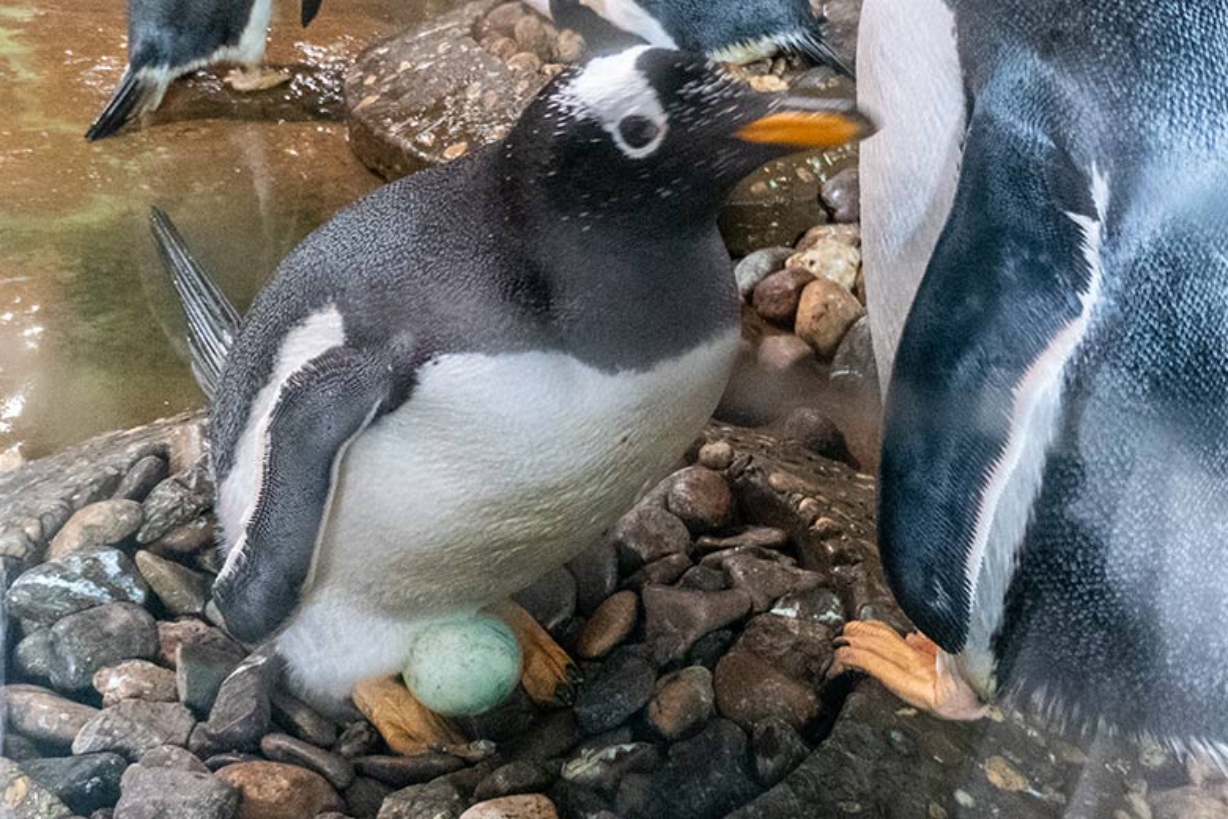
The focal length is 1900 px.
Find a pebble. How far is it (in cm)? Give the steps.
Location: (76, 585)
Edges: (5, 600), (137, 574)
Span in pixels = √((137 - 5)² + (600 - 574)²) = 135 px
True span ≈ 8.1 cm
Distance from the camera = focal length × true span / span in pixels = 1900 × 8.1 / 135 = 114.0 cm
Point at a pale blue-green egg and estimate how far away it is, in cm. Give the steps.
Location: (463, 665)
Edges: (405, 682), (518, 649)
Span in pixels = √((518 - 405)² + (682 - 649)²) = 118 px
True span ≈ 6.8 cm
Distance from the camera = focal length × true span / span in pixels = 1900 × 6.8 / 118 = 109.5 cm
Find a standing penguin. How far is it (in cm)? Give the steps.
Location: (476, 375)
Edges: (255, 640), (728, 79)
Span in pixels = √((728 - 255)² + (640 - 79)²) = 734 px
True span ≈ 39.4 cm
Distance from the camera = focal length × true span / span in pixels = 1900 × 39.4 / 734 = 102.0 cm
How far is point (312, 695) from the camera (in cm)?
113.0
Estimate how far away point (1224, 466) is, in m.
0.922
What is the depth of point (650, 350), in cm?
101.8
